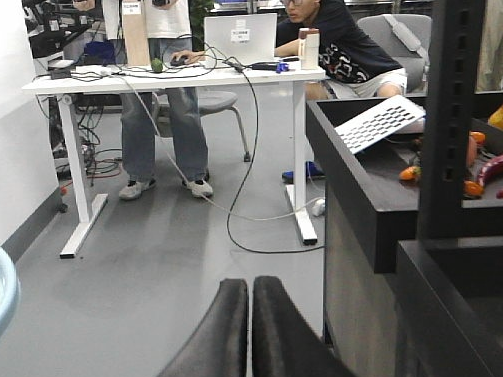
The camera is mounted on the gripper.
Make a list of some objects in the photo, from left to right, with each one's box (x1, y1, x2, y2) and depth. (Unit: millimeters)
- green fruit: [150, 58, 163, 73], 2183 mm
- silver laptop: [204, 13, 277, 68], 2163 mm
- white keyboard: [335, 95, 425, 154], 1179 mm
- orange pepper: [464, 180, 484, 197], 910 mm

